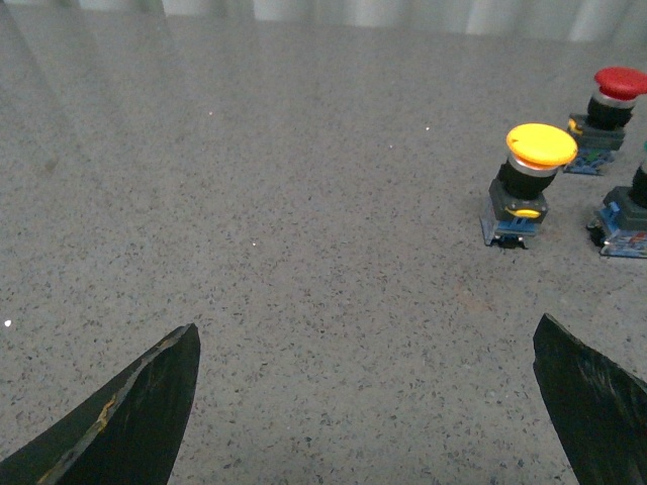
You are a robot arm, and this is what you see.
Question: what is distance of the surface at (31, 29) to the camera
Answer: Roughly 24.0 in

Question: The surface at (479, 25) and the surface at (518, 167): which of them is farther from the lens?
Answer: The surface at (479, 25)

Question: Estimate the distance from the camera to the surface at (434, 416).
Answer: Roughly 7.6 in

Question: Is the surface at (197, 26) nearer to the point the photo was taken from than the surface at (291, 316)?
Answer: No

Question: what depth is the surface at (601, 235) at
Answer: Roughly 10.8 in

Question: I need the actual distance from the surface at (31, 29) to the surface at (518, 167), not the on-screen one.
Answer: Roughly 28.7 in

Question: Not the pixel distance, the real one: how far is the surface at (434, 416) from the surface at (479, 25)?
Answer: Roughly 22.9 in

